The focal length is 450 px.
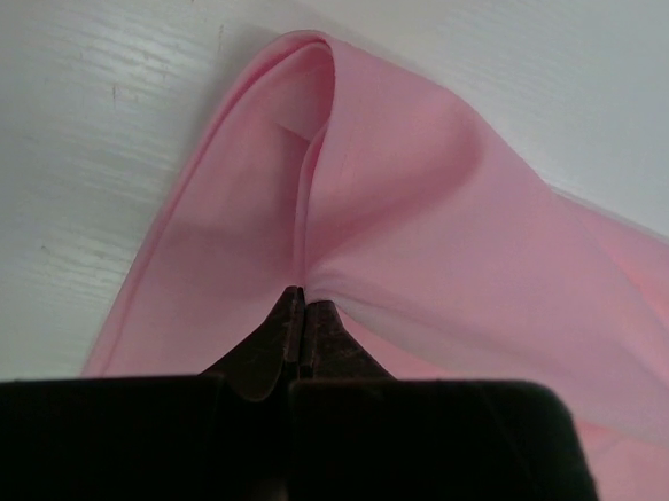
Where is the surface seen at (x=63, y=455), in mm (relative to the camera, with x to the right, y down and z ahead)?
(-19, 14, 31)

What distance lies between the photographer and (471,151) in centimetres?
19.5

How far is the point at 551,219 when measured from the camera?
0.214 metres

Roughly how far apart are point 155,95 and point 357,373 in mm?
130

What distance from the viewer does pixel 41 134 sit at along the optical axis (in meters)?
0.154

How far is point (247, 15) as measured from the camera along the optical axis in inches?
6.26

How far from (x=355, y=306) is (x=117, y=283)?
0.325 feet

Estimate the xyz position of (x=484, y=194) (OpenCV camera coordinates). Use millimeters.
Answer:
(67, -25, 202)

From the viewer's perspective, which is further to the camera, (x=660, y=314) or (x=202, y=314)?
(x=660, y=314)

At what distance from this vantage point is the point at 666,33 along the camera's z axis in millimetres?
200

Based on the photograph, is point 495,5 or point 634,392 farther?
point 634,392

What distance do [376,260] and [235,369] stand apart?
0.123 metres

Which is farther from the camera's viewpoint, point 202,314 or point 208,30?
point 202,314

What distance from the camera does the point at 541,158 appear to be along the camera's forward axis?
20.3cm

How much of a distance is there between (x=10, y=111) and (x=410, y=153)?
0.148 metres

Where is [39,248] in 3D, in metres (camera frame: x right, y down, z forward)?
(-0.110, -0.001, 0.164)

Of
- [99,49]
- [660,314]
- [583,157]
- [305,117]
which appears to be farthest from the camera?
[660,314]

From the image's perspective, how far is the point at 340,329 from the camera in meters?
0.105

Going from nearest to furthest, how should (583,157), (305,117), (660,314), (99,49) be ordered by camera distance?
(99,49)
(305,117)
(583,157)
(660,314)

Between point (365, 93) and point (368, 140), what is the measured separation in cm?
1.8

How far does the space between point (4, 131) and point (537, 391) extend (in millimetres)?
182

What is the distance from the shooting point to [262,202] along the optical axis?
183mm

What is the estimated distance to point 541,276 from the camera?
0.722ft
